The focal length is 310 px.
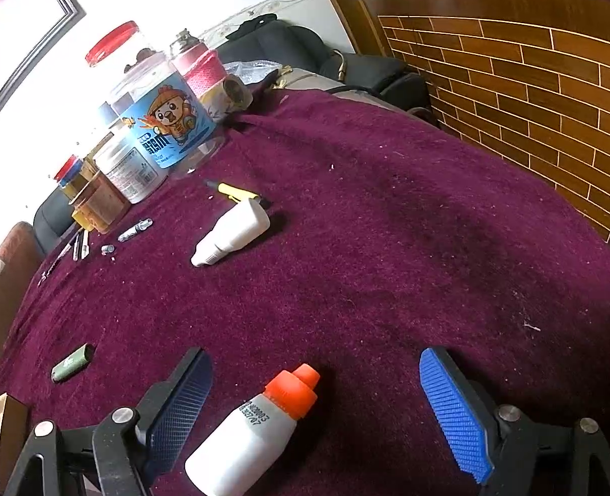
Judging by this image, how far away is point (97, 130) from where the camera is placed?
1320mm

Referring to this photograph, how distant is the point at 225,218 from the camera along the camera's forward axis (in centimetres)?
20.8

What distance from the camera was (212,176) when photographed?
1.083 ft

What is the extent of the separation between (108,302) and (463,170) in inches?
12.93

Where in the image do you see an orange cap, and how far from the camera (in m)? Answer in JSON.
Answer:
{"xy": [290, 393], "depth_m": 0.112}

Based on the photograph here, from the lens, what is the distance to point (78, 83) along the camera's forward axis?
3.728 feet

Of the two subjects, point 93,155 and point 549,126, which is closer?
point 93,155

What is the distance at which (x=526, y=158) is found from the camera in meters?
0.65

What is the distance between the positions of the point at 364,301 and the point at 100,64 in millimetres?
404

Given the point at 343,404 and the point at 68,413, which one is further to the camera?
the point at 68,413

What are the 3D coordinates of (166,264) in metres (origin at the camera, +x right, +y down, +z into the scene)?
(-0.124, 0.013, 0.258)

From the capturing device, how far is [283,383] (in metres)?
0.12

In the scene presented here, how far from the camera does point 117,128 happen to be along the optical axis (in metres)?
0.44

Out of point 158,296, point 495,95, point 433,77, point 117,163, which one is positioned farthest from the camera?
point 433,77

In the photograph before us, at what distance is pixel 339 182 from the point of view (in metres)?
0.21

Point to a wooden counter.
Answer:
(557, 88)

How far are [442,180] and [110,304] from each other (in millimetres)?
307

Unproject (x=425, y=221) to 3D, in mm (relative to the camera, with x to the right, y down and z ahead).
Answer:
(59, -14, 144)

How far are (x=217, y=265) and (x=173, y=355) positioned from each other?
7.2 centimetres
